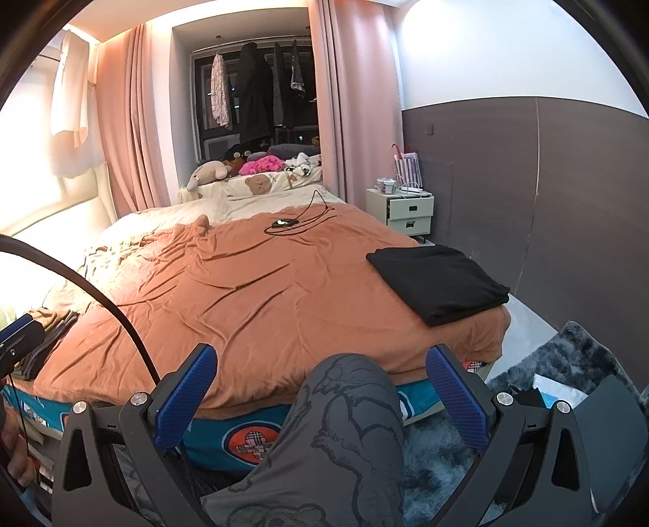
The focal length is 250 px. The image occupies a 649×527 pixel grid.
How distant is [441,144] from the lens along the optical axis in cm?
155.0

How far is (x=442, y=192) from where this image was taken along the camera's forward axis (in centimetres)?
165.9

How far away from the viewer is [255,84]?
1894 mm

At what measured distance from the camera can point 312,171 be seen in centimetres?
202.5

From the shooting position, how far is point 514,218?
1126 millimetres

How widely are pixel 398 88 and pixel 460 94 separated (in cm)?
71.1

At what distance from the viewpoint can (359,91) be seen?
1847 mm

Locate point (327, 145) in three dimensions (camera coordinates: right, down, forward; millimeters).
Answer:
(36, -1073, 1970)

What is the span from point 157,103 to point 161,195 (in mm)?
865

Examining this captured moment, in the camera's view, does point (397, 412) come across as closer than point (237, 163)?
Yes

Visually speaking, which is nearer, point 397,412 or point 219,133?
point 397,412

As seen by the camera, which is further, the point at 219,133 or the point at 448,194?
the point at 219,133

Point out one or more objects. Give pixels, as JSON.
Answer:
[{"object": "dark shaggy rug", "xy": [568, 357]}, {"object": "white nightstand", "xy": [410, 213]}]

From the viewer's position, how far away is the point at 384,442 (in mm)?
207

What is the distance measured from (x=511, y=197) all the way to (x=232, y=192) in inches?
78.82

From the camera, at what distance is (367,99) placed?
188.6 cm

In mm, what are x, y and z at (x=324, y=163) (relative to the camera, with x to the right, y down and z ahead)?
(9, -928, 2043)

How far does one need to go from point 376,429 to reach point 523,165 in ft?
4.89
